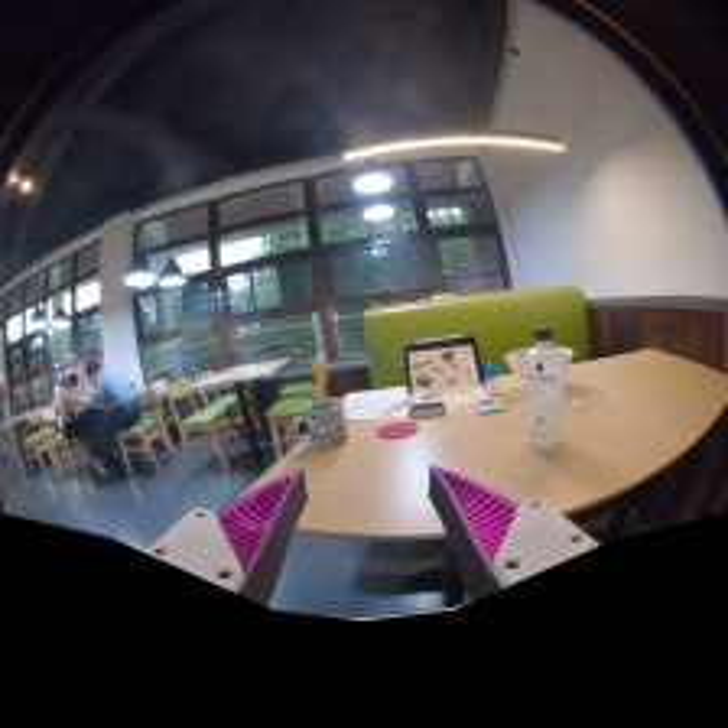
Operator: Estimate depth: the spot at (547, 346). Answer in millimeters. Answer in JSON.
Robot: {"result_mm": 387}
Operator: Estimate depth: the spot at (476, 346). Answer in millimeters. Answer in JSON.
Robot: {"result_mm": 895}
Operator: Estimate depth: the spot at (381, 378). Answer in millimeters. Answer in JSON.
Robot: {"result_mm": 1526}
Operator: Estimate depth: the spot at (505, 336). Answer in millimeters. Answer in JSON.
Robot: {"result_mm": 1332}
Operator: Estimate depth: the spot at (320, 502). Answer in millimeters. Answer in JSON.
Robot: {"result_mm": 390}
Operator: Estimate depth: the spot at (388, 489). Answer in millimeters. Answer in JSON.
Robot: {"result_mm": 402}
